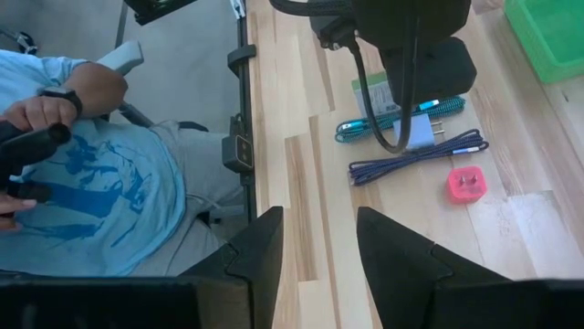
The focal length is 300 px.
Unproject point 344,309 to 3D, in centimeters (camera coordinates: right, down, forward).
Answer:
(6.4, 17.6, 36.3)

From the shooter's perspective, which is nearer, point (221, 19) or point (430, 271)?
point (430, 271)

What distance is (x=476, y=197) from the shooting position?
323 mm

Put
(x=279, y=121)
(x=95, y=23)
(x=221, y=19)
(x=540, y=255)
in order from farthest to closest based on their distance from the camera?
1. (x=95, y=23)
2. (x=221, y=19)
3. (x=279, y=121)
4. (x=540, y=255)

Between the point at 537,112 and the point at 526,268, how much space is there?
0.607 feet

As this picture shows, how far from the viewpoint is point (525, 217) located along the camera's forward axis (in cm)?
32.6

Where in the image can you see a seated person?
[91, 183]

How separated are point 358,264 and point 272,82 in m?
0.327

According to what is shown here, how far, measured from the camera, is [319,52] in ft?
1.640

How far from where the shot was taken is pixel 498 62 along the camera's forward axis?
38.9cm

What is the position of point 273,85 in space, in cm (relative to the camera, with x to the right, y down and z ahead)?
(-3.4, -14.0, 51.2)

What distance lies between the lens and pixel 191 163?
1.878ft

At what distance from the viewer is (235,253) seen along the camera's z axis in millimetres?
69

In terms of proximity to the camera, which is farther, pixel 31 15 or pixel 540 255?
pixel 31 15

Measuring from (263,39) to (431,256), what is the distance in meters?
0.560

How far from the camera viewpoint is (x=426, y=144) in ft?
1.210

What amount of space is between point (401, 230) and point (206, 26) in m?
2.132

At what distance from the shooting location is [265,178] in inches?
18.07
